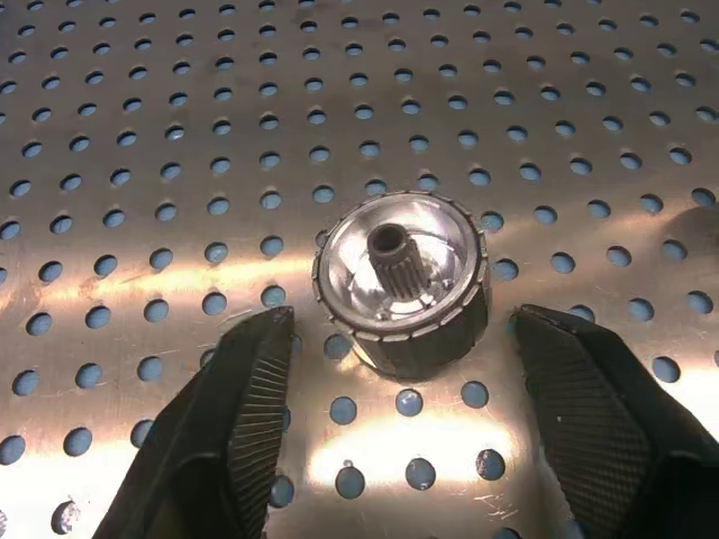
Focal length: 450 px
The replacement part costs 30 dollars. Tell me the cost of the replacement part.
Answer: The replacement part costs 30 dollars.
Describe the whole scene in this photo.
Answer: A round, knob-like part with a shiny, cup-shaped top and a ridged post in its centre sits on a perforated metal surface. Two dark, ribbed gripper fingers reach in from the bottom of the view, one on either side.
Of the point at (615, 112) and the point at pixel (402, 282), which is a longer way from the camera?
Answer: The point at (615, 112).
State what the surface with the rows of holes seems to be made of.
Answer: It seems to be made of metal.
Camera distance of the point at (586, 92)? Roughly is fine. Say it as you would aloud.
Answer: One hundred forty-nine millimetres.
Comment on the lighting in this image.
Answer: Bright, with strong glare and reflections.
